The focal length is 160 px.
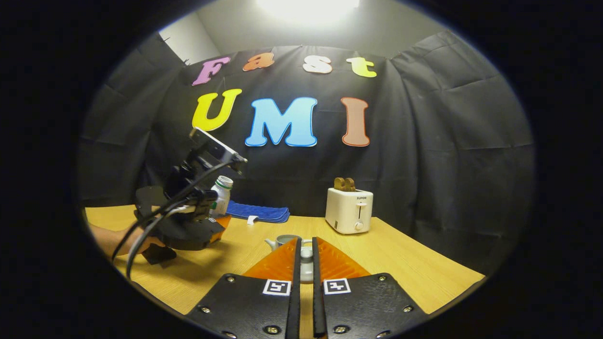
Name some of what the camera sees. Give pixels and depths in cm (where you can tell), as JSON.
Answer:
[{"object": "small teapot lid", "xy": [306, 266]}, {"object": "bottle", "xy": [222, 191]}, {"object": "folded blue cloth", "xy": [260, 212], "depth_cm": 64.6}]

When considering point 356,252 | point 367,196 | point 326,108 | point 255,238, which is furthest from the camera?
point 326,108

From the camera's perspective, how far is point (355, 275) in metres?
0.069

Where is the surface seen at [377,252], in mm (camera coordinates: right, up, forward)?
(200, -247, 311)

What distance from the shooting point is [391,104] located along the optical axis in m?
0.698

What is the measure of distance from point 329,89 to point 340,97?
89mm

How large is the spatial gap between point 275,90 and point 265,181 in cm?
60.7

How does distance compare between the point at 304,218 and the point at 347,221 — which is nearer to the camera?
the point at 347,221

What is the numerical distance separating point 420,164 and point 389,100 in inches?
18.22

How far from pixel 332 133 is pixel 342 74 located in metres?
0.503

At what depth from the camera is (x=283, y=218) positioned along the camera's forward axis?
2.022 feet

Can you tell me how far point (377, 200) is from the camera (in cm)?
68.4

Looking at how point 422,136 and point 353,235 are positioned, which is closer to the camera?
point 353,235

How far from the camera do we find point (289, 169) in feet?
2.407

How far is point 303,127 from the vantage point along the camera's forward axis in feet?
2.416

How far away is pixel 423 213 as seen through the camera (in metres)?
0.487

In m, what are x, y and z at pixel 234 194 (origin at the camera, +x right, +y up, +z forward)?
(-0.362, -0.153, 0.759)

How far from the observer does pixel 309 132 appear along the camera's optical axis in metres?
0.732
